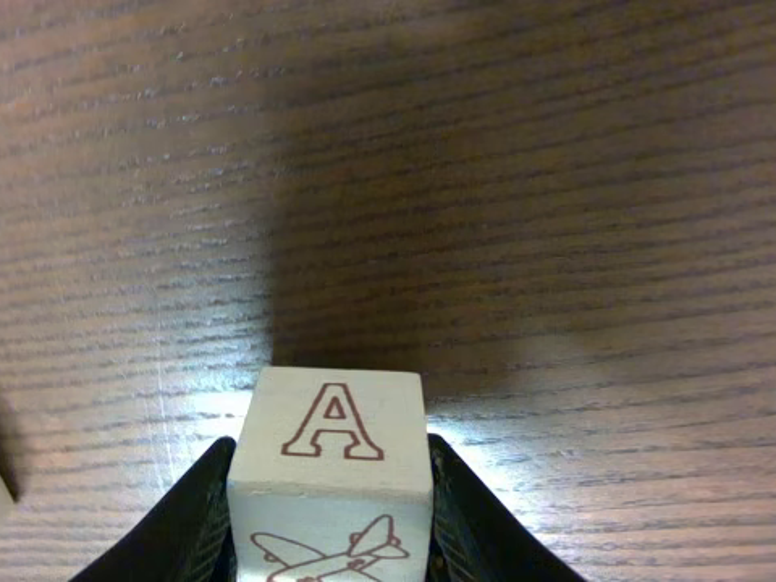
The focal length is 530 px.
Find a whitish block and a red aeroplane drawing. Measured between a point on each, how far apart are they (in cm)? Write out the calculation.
Whitish block: pixel (330, 477), depth ~ 7.6 cm
Red aeroplane drawing: pixel (283, 548), depth ~ 7.9 cm
Offset across the image ~ 1.4 cm
Depth offset = 7.9 - 7.6 = 0.3 cm
Distance = sqrt(offset across the image**2 + depth offset**2) = sqrt(1.4**2 + 0.3**2) = 1.4 cm
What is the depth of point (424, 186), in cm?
9.9
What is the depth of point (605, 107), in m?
0.092
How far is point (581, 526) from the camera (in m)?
0.108
